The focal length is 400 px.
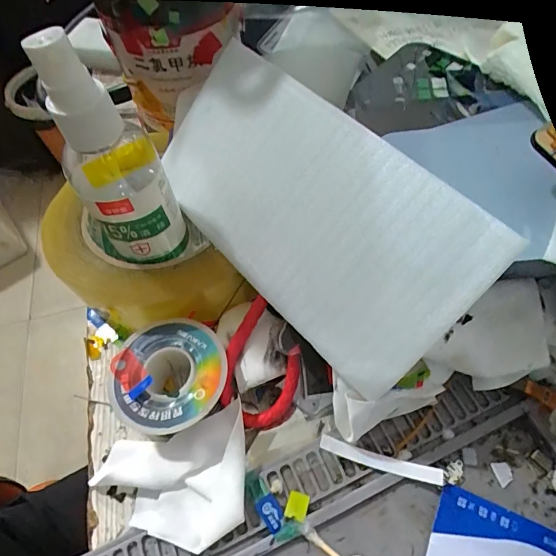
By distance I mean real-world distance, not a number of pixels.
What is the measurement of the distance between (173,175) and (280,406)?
0.134 meters

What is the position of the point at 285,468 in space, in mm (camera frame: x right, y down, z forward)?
(3, 86, 183)

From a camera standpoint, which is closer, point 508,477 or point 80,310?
point 508,477

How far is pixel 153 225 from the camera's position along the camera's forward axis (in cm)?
18.8

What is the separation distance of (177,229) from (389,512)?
162 millimetres

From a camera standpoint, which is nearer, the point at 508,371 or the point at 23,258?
the point at 508,371

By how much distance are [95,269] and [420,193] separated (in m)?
0.153

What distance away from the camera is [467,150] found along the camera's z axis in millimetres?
190

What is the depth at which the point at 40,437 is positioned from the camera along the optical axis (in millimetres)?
1011

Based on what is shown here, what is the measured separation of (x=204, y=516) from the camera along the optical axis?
17.1 centimetres

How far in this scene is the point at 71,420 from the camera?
3.345ft

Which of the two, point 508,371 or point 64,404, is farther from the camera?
point 64,404

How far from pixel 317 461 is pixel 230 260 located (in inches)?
4.00

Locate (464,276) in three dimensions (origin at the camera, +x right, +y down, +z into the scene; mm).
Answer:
(68, -1, 147)

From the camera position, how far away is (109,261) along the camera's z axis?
7.96 inches

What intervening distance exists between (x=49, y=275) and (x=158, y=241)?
1135 millimetres

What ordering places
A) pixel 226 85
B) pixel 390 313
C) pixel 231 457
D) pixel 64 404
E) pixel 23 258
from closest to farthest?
pixel 390 313, pixel 231 457, pixel 226 85, pixel 64 404, pixel 23 258

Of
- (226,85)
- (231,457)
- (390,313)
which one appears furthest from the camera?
(226,85)

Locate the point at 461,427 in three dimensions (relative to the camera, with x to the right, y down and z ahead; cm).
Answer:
(8.5, 6.9, 18.7)

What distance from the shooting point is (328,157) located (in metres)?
0.177

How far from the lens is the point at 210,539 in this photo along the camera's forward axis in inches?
6.54

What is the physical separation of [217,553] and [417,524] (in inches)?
3.33

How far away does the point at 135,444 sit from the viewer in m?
0.194
